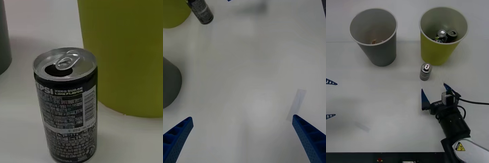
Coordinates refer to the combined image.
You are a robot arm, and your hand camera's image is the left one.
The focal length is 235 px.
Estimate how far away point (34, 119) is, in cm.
29.3
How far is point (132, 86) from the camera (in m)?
0.257
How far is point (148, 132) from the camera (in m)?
0.265
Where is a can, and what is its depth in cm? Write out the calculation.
Position in the image: (65, 105)
Edges: (41, 110), (97, 102)
Apparent span = √((97 − 41)² + (110 − 102)²) = 57 px
Real span ≈ 4.8 cm
Depth = focal length × real span ÷ apparent span = 235 × 4.8 ÷ 57 = 19.8 cm
